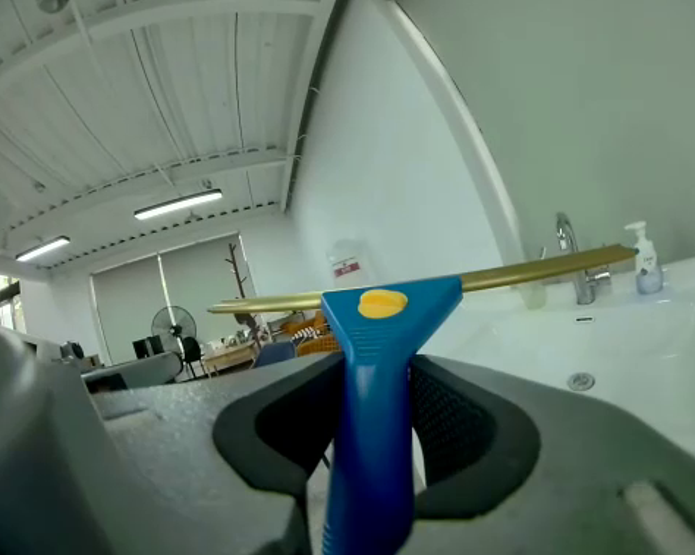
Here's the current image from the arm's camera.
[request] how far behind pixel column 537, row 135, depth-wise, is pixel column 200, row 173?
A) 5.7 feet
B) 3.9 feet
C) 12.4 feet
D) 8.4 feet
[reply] A)
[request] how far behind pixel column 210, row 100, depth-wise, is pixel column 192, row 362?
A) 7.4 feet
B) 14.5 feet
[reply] A)
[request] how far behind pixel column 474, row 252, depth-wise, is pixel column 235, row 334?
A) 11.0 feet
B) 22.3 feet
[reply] A)
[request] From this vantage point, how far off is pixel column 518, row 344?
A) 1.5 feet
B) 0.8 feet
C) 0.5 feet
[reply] A)
